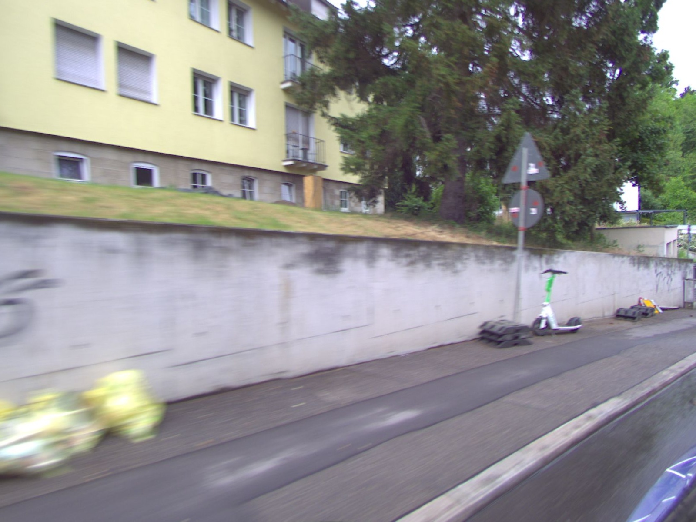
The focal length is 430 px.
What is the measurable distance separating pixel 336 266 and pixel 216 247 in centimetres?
149

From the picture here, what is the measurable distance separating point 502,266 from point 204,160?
401 inches

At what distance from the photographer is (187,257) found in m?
3.81

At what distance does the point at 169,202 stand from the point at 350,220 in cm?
354

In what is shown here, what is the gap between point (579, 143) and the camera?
31.2 ft

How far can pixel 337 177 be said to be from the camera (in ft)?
64.3

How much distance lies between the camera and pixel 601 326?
29.3 feet

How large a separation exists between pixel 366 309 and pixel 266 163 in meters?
11.8

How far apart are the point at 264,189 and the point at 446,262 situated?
10961mm

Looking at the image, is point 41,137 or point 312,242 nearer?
point 312,242

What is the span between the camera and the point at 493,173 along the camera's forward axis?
9.98 metres

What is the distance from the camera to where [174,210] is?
219 inches

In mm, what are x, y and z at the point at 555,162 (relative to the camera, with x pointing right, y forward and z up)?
(4866, 10291, 2241)

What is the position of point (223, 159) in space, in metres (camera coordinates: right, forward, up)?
(-4.17, 14.29, 3.25)

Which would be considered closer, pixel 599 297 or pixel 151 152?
pixel 599 297

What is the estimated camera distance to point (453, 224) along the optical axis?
11725 millimetres

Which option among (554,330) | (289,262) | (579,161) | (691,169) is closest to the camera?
(289,262)

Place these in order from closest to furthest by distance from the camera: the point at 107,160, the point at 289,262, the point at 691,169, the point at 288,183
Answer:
the point at 289,262 → the point at 107,160 → the point at 288,183 → the point at 691,169

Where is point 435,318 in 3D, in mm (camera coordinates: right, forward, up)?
(1255, 6258, -798)

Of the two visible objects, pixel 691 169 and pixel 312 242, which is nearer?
pixel 312 242

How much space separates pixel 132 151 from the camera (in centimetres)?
1187

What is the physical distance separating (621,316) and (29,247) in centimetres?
1145

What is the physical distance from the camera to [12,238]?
9.63 ft
